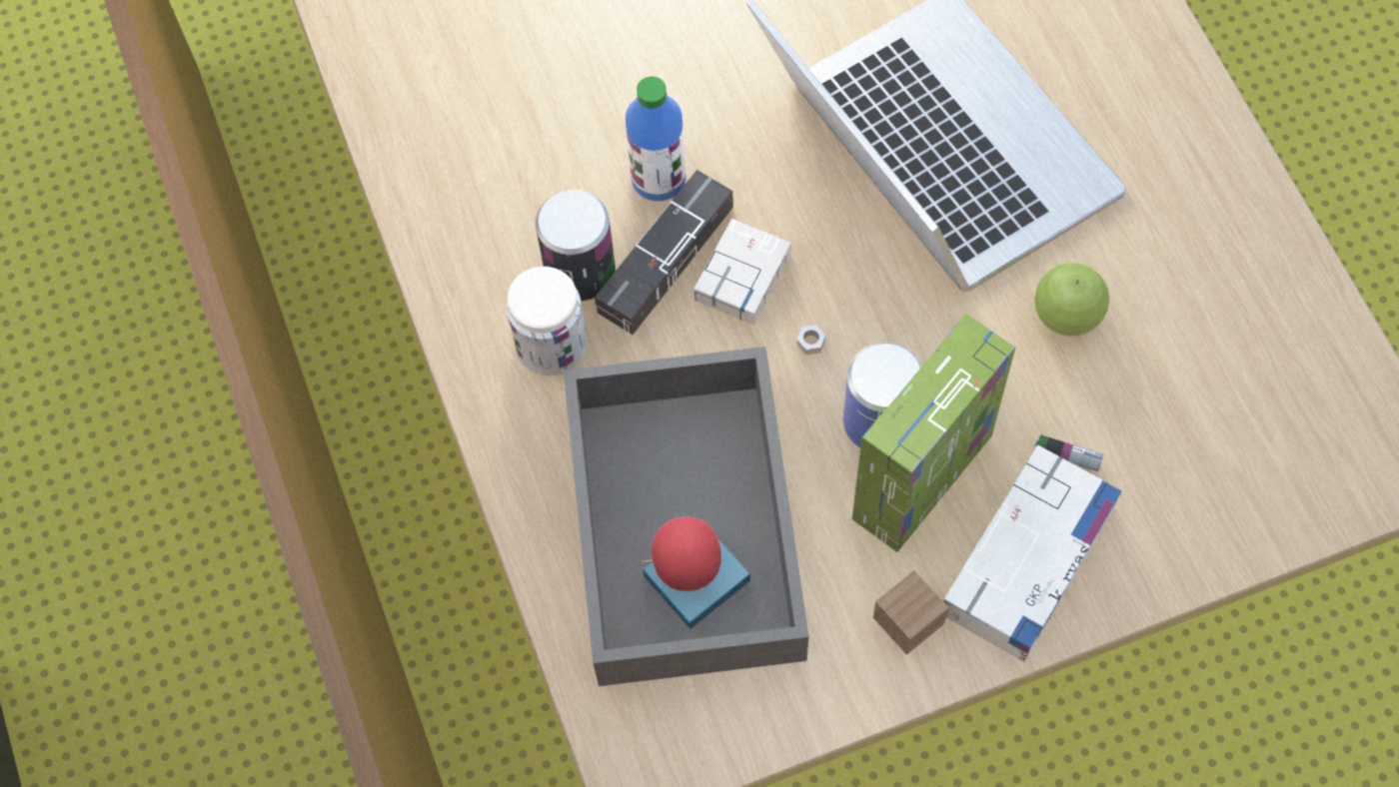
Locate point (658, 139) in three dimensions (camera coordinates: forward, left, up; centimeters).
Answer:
(204.8, 4.2, 25.6)

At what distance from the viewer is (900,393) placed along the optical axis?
1.834 meters

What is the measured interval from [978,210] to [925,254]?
73mm

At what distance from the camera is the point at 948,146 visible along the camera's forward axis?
216.2 centimetres

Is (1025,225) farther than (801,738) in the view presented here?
Yes

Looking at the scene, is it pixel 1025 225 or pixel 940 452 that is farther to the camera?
pixel 1025 225

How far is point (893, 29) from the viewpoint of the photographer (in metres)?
2.227

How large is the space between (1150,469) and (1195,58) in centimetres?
49.2

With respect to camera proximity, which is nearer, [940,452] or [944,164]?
[940,452]

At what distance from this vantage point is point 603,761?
1.907 m

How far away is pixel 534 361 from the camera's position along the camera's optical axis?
2043 mm

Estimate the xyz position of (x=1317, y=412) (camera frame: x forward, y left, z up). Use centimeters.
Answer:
(203.8, -61.8, -1.9)

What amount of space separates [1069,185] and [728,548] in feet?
1.765

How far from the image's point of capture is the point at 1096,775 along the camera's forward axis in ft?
8.494

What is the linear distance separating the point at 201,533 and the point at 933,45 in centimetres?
121.4

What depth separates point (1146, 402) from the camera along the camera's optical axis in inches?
80.59

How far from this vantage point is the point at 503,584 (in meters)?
2.715

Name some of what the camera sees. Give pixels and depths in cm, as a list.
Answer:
- jar (547, 321): 197.7 cm
- battery (1071, 452): 200.7 cm
